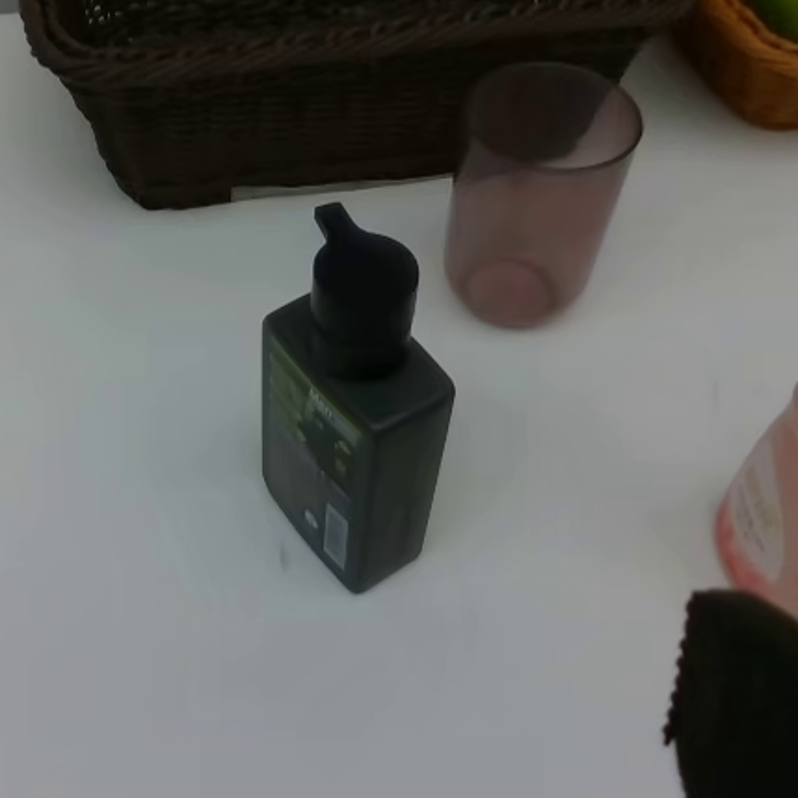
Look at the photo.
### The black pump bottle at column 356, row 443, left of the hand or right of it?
right

